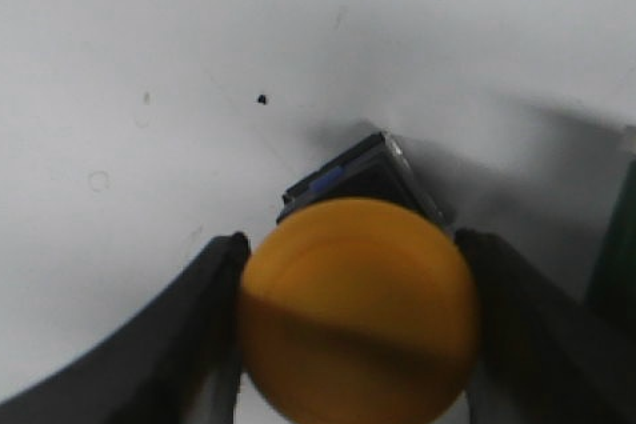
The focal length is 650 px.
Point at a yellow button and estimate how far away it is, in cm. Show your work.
Position in the image: (359, 311)
Edges: (239, 320), (478, 320)
Size in pixels = 478 - 239 = 239 px
True size ≈ 3.8 cm
Distance from the camera = focal length · true size / size in pixels = 650 · 3.8 / 239 = 10.3 cm
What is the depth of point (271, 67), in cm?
17.3
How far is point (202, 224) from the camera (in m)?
0.176
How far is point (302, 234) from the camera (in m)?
0.104
